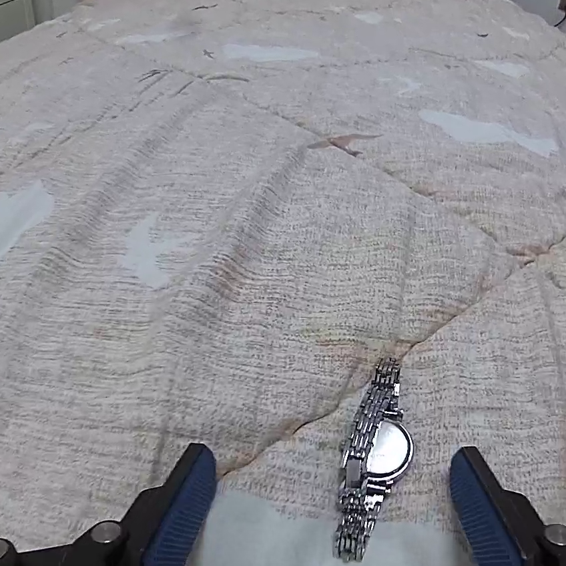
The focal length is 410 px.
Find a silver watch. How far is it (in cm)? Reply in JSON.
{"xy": [376, 456], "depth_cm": 12.8}
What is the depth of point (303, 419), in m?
0.13
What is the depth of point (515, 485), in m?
0.12
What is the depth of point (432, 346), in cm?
15.4
